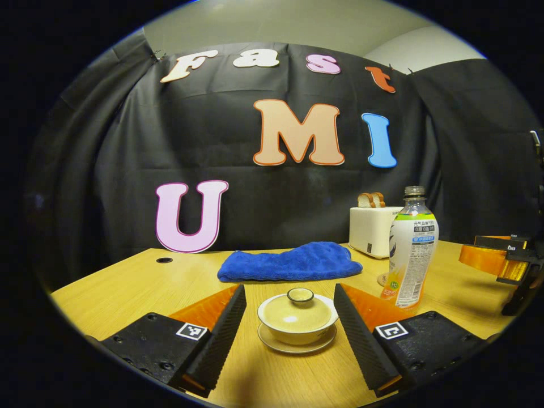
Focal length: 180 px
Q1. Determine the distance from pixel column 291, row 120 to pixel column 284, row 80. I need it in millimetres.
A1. 306 mm

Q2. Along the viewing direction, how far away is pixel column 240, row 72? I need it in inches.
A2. 27.7 in

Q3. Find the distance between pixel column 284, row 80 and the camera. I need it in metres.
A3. 0.715 m

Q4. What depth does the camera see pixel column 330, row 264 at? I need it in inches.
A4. 16.0 in

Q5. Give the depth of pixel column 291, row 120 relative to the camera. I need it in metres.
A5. 0.699 m

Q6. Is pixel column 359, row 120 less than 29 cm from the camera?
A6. no

